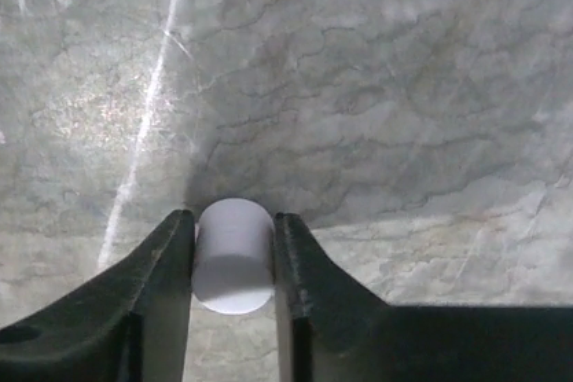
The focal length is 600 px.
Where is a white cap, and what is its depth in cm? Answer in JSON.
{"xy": [234, 228], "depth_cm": 14.2}
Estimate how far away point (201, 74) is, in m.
0.136
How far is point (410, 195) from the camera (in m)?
0.149
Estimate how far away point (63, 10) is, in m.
0.130
